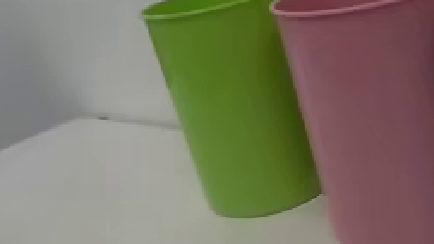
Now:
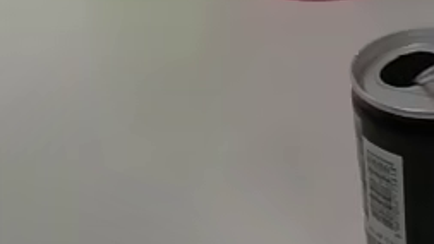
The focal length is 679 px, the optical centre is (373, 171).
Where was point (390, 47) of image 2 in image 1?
out of view
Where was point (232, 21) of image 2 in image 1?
out of view
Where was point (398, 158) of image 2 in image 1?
out of view
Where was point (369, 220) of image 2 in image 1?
out of view
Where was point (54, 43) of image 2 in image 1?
out of view
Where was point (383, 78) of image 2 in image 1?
out of view
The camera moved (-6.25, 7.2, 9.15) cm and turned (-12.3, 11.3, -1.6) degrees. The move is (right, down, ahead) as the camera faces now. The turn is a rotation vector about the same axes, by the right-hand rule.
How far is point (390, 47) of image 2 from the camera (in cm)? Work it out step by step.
Same point in image 1: out of view, so can't triangulate
Estimated depth: about 21.8 cm
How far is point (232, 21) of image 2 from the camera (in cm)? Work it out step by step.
Same point in image 1: out of view, so can't triangulate
Estimated depth: about 47.1 cm
